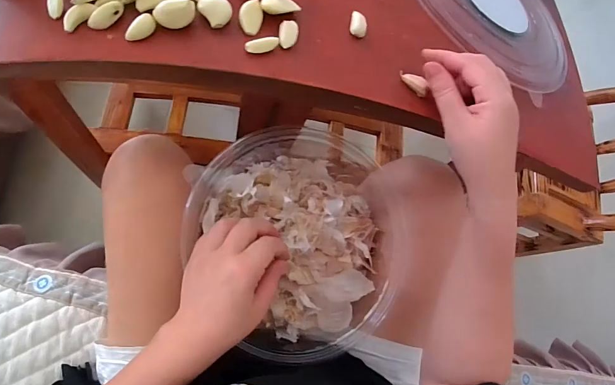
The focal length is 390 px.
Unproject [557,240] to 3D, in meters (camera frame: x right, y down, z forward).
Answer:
(0.703, 0.095, 0.914)

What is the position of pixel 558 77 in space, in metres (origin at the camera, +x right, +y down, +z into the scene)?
(0.299, -0.149, 0.375)

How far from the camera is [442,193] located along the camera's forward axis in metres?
0.434

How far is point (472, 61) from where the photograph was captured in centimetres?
28.0

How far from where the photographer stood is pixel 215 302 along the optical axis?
30.0 centimetres

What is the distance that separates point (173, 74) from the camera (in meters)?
0.342

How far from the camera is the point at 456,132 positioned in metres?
0.287

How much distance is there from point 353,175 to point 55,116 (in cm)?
40.8

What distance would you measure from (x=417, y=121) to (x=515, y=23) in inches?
8.21

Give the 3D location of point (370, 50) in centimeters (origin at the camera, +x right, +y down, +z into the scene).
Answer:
(5.7, -12.3, 31.6)

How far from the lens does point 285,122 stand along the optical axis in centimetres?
42.0

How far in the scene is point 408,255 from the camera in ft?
1.413

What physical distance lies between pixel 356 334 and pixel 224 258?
18.4 centimetres

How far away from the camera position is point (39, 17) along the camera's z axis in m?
0.259

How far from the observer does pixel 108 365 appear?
1.258ft
